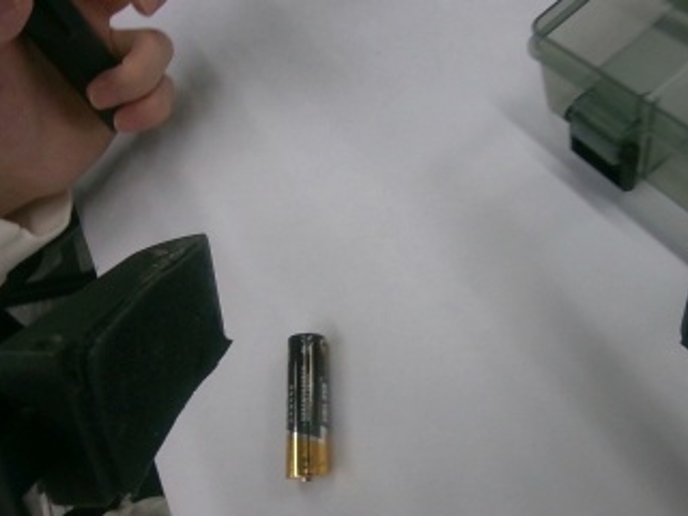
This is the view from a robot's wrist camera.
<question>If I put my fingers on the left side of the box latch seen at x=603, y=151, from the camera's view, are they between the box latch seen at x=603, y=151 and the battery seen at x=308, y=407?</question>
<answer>Yes.</answer>
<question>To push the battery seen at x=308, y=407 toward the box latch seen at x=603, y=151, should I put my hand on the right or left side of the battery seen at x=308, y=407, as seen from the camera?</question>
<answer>Left.</answer>
